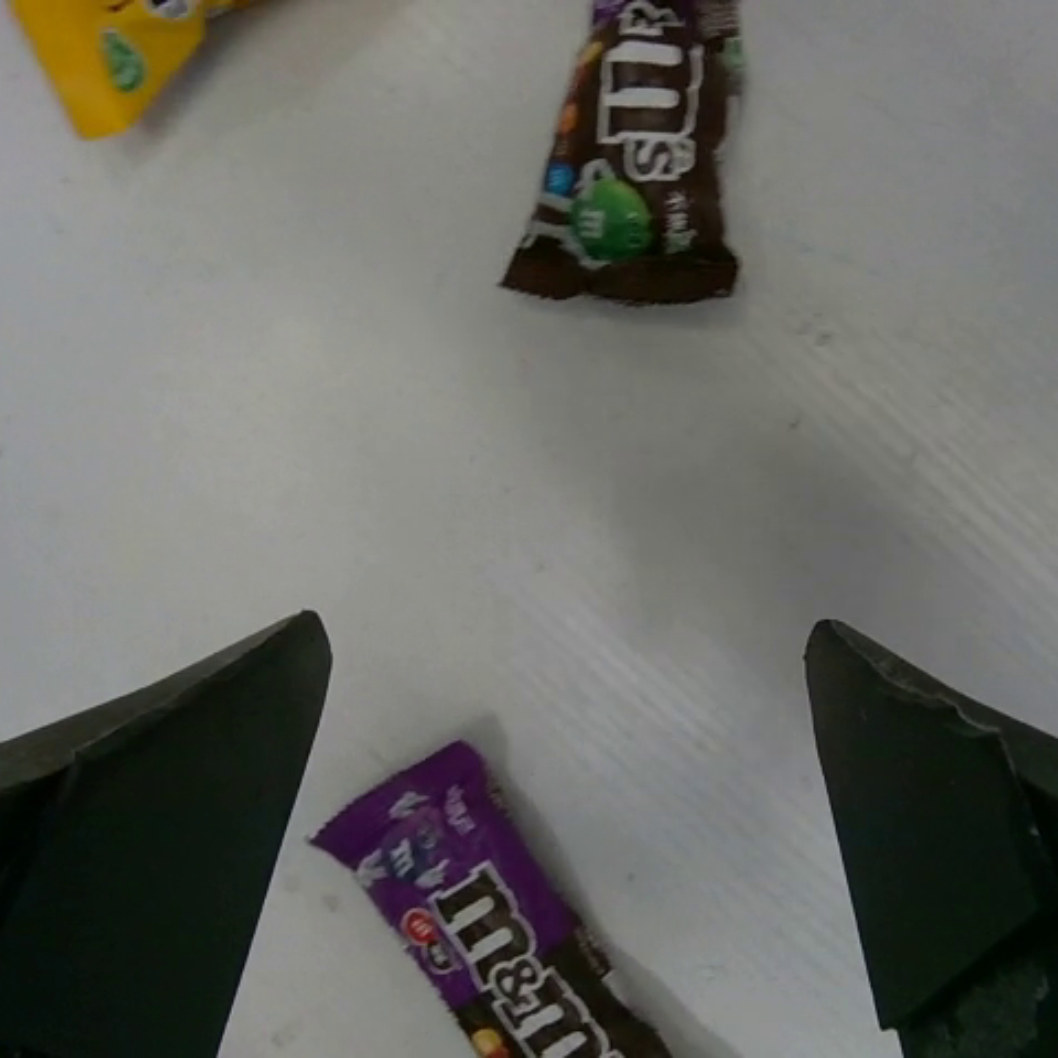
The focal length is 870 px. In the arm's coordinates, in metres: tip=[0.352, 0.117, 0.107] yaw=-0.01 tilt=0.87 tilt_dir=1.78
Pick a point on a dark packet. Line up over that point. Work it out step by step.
Dark packet: at (433, 847)
Going straight down, the gripper lands at: (662, 587)
Offset right in the image ≈ -0.062 m
Offset up in the image ≈ -0.075 m
Image right, in the arm's axes = (cos(yaw), sin(yaw)) = (cos(-0.01), sin(-0.01)) = (1.000, -0.010)
Image up, in the arm's axes = (-sin(yaw), cos(yaw)) = (0.010, 1.000)
Move = offset right × image right + offset up × image up = -0.062 × (1.000, -0.010) + (-0.075) × (0.010, 1.000) = (-0.063, -0.074) m
New position = tip + move = (0.352, 0.117) + (-0.063, -0.074) = (0.289, 0.043) m
Length of the move = √((-0.063)² + (-0.074)²) = 0.097 m
Lined up before the move (within 0.02 m)? 0.097 ≥ 0.02, so no
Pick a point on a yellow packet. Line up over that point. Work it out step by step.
Yellow packet: at (109, 54)
Going straight down, the gripper lands at: (662, 587)
Offset right in the image ≈ -0.154 m
Offset up in the image ≈ 0.148 m
Image right, in the arm's axes = (cos(yaw), sin(yaw)) = (cos(-0.01), sin(-0.01)) = (1.000, -0.010)
Image up, in the arm's axes = (-sin(yaw), cos(yaw)) = (0.010, 1.000)
Move = offset right × image right + offset up × image up = -0.154 × (1.000, -0.010) + 0.148 × (0.010, 1.000) = (-0.153, 0.150) m
New position = tip + move = (0.352, 0.117) + (-0.153, 0.150) = (0.199, 0.267) m
Length of the move = √((-0.153)² + 0.150²) = 0.214 m
Lined up before the move (within 0.02 m)? 0.214 ≥ 0.02, so no
